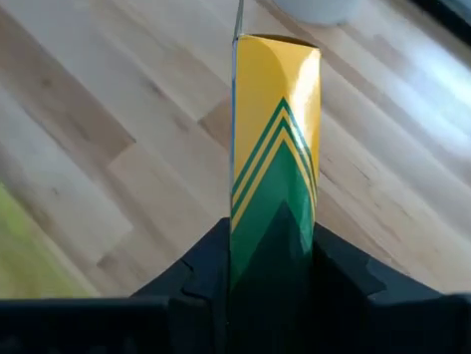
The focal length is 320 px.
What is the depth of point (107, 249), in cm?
21.9
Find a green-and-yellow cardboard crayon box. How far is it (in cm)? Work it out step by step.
Position in the image: (277, 60)
Edge pixels: (231, 174), (318, 176)
Size in the image = √((318 - 231)² + (176 - 174)²) = 87 px
Real size ≈ 2.1 cm
Depth = focal length · real size / size in the image = 320 · 2.1 / 87 = 7.7 cm
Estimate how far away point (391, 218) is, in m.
0.259
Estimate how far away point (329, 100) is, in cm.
29.1
